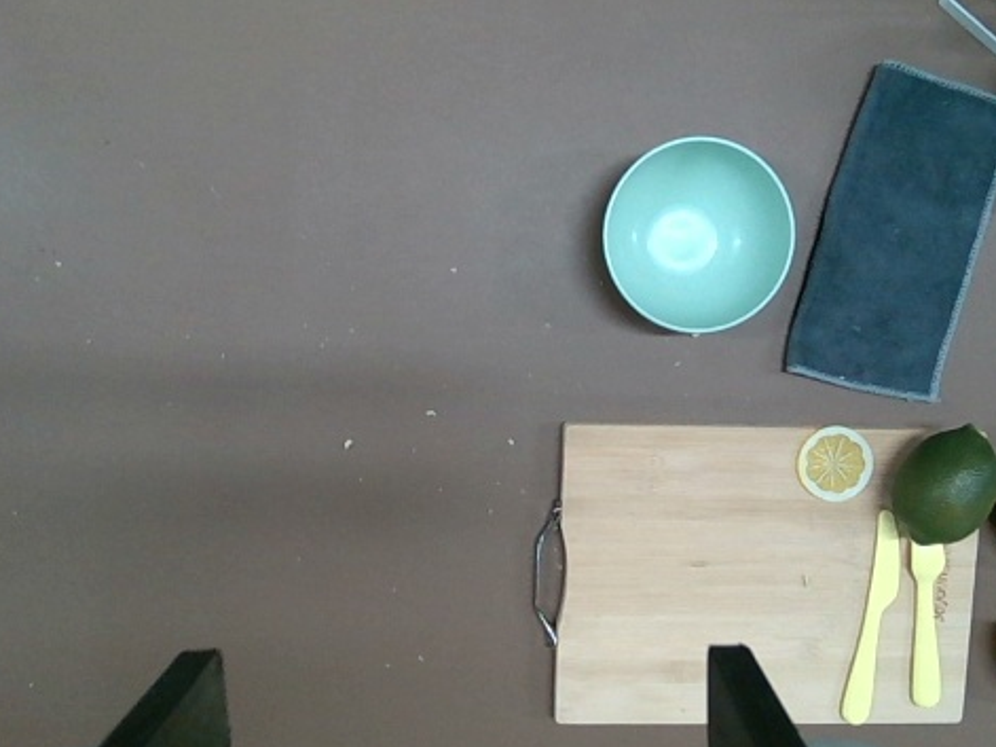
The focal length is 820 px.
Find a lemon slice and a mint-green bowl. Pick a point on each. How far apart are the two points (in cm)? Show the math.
Lemon slice: at (836, 464), depth ≈ 62.2 cm
Mint-green bowl: at (698, 227), depth ≈ 60.1 cm
Offset in the image plane ≈ 20.8 cm
Depth offset = 62.2 − 60.1 = 2.1 cm
Distance = √(offset in the image plane² + depth offset²) = √(20.8² + 2.1²) = 20.9 cm
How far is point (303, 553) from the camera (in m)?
0.622
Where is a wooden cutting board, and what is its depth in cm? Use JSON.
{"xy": [698, 544], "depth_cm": 62.5}
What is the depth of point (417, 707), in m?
0.638
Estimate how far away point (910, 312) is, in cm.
62.0
